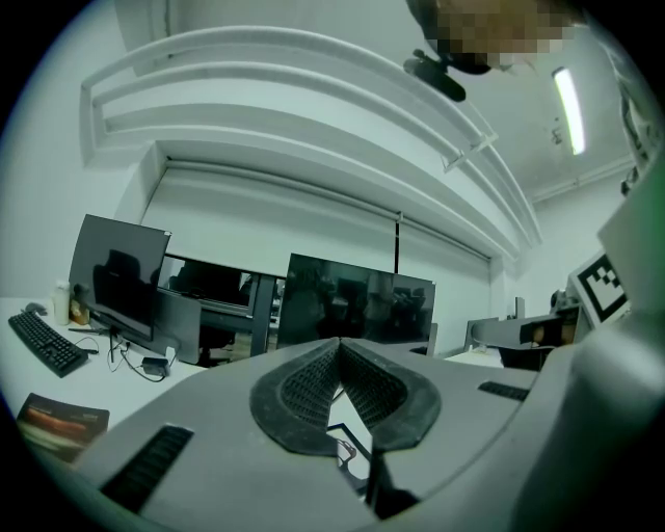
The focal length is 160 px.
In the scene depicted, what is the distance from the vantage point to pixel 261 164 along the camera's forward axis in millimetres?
790

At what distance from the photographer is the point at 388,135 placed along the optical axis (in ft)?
2.666

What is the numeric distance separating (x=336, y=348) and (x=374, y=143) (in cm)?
107.5

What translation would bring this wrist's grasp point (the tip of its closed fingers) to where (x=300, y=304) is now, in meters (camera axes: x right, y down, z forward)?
(-0.105, 0.062, 0.324)

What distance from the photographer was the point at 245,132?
67.6 cm

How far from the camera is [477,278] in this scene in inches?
59.06

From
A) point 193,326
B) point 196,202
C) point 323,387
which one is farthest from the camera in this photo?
point 196,202

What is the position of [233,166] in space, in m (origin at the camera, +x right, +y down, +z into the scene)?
(-0.630, -0.608, 0.779)

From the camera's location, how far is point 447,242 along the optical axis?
53.15 inches

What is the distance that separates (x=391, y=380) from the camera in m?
0.061

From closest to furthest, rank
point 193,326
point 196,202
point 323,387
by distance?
point 323,387
point 193,326
point 196,202

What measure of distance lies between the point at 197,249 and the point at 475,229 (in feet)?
7.371

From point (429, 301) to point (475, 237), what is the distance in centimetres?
125.9

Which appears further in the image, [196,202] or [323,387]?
[196,202]

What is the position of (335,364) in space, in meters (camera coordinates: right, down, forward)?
(0.000, 0.069, 0.098)

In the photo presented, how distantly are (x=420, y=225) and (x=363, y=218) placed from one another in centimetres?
52.8

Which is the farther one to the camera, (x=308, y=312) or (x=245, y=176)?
(x=245, y=176)

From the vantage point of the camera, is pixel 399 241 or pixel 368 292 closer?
pixel 368 292

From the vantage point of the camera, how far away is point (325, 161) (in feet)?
2.589

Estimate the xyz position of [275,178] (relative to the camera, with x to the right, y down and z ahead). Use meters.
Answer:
(-0.361, -0.531, 0.856)

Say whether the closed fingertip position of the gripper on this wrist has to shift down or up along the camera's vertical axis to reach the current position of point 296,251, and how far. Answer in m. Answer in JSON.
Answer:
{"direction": "up", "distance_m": 0.126}

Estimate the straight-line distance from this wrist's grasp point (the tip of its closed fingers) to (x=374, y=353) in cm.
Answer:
3.1

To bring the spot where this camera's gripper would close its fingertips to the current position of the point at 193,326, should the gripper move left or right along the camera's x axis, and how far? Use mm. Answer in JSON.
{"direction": "left", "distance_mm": 502}

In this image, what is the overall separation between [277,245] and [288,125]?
0.707 meters

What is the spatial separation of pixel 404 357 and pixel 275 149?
3.250 feet

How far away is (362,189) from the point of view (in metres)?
0.947

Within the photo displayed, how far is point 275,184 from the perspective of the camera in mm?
887
